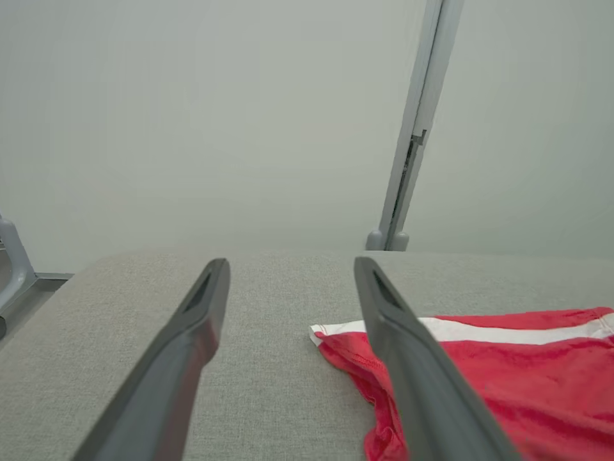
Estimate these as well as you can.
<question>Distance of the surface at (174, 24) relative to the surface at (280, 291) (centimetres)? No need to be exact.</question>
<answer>58 centimetres.</answer>
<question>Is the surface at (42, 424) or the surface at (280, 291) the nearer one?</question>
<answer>The surface at (42, 424).</answer>
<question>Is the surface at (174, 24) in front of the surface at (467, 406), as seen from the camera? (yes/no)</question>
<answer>No.</answer>
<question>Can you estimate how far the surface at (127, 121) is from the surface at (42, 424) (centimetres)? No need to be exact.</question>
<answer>64 centimetres.</answer>
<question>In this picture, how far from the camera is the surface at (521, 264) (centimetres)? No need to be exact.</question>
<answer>51 centimetres.</answer>
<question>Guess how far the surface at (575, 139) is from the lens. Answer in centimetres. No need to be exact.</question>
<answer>77 centimetres.</answer>
